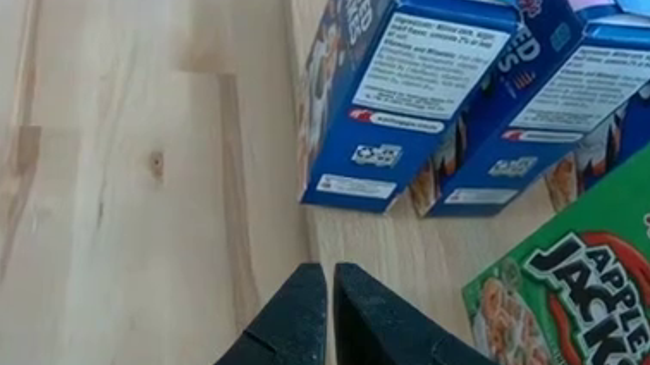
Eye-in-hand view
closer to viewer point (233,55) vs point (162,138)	Point (162,138)
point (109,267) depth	0.26 metres
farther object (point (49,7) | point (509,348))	Point (49,7)
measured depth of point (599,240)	0.18 metres
